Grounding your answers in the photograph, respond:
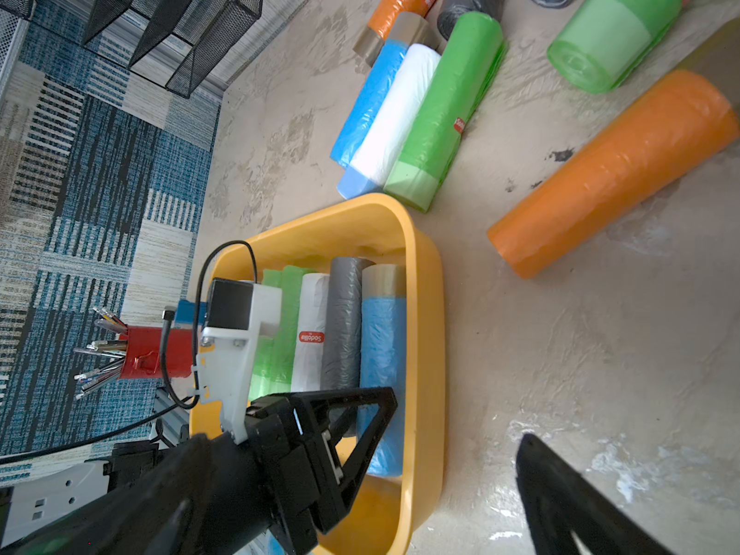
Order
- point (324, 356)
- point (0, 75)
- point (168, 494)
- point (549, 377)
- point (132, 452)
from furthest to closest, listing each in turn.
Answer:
point (0, 75) > point (132, 452) > point (324, 356) > point (549, 377) > point (168, 494)

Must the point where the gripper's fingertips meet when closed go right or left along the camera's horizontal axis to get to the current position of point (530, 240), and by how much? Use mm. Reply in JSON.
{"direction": "right", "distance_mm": 100}

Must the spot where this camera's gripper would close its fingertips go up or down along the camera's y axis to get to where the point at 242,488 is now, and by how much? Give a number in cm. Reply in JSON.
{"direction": "down", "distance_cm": 5.1}

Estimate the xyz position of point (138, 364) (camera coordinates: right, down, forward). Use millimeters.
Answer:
(-413, 144, 545)

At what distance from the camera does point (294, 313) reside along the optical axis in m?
0.349

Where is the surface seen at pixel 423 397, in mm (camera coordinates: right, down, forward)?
(35, 73, 205)

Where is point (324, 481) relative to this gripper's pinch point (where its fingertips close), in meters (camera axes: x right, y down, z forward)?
(-0.023, 0.052, 0.072)

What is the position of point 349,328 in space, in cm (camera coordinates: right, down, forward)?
(-1.9, 4.3, 28.6)

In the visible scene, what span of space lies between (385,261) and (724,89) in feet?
0.775

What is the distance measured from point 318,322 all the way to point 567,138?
0.828ft

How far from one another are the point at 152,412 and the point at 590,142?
3.095 feet

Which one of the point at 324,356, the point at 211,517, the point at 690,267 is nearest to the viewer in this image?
the point at 211,517

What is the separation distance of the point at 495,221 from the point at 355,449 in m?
0.189

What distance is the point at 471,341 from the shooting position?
249 mm

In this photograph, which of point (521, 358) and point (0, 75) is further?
point (0, 75)

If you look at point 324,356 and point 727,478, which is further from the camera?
point 324,356

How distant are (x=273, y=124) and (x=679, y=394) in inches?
24.04

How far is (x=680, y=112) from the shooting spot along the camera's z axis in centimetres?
15.6

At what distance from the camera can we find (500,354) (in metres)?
0.233

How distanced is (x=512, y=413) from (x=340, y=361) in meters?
0.142

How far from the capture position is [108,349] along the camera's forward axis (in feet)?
1.655

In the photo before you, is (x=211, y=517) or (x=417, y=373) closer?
(x=211, y=517)

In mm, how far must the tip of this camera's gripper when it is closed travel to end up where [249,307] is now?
131

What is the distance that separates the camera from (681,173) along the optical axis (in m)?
0.168

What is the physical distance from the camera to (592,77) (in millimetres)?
205

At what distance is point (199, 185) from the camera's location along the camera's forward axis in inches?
32.15

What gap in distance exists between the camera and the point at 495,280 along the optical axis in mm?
244
